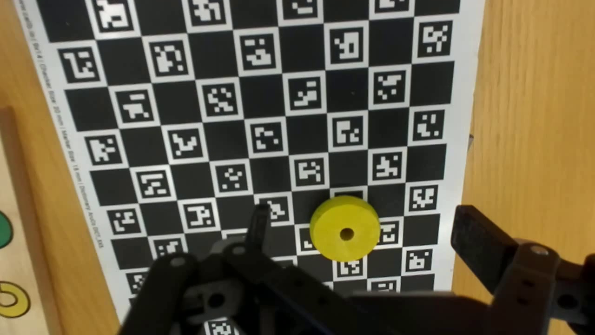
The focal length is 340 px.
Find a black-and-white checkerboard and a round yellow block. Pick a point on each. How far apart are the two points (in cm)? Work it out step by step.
Black-and-white checkerboard: at (247, 103), depth ≈ 16.1 cm
Round yellow block: at (344, 222), depth ≈ 17.4 cm
Difference across the image ≈ 7.5 cm
Depth difference = 17.4 − 16.1 = 1.3 cm
Distance = √(difference across the image² + depth difference²) = √(7.5² + 1.3²) = 7.6 cm
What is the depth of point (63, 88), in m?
0.155
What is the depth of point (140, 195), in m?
0.176
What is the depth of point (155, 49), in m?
0.151
